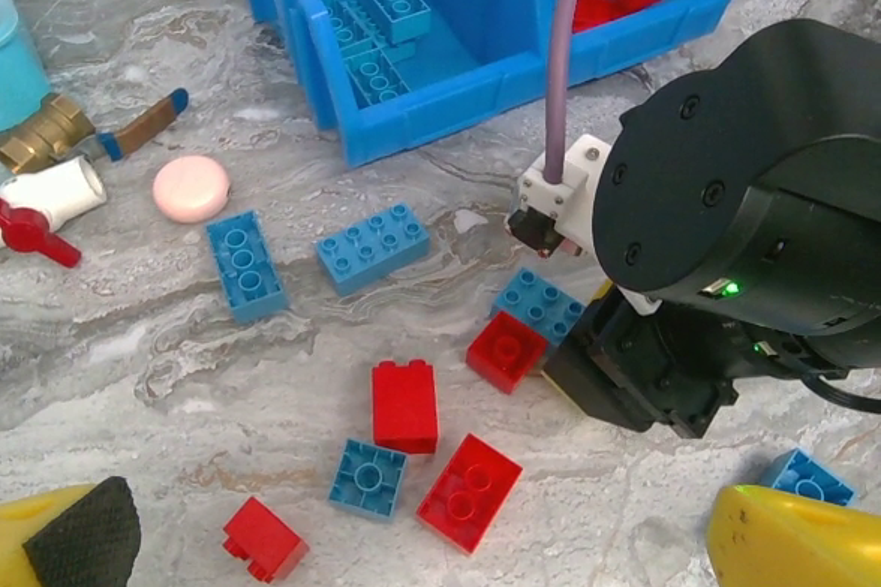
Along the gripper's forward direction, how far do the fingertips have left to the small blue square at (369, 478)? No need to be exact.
~16 centimetres.

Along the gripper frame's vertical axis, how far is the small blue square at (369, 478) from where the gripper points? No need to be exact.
Down by 14 centimetres.

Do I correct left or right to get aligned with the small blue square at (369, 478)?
Left.

